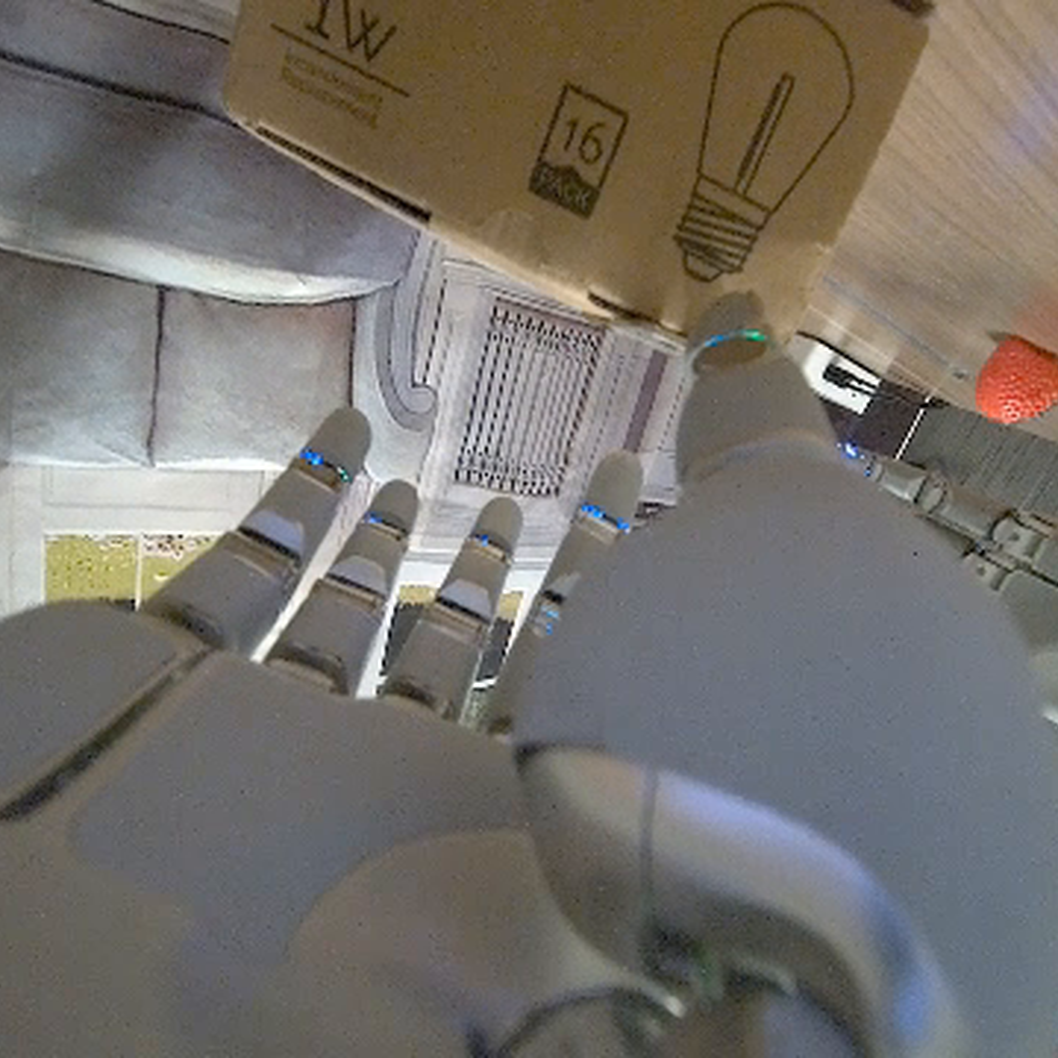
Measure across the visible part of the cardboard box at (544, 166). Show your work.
True span ≈ 13.3 cm
Edges: (312, 166), (868, 166)
Apparent span = 868 - 312 = 556 px
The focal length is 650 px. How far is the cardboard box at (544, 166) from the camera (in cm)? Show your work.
Distance = focal length × true span / apparent span = 650 × 13.3 / 556 = 15.5 cm
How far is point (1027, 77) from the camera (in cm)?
15.4
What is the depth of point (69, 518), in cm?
56.9
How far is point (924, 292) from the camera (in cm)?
37.9
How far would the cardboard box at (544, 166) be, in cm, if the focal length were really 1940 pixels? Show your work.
Distance = focal length × true span / apparent span = 1940 × 13.3 / 556 = 46.4 cm
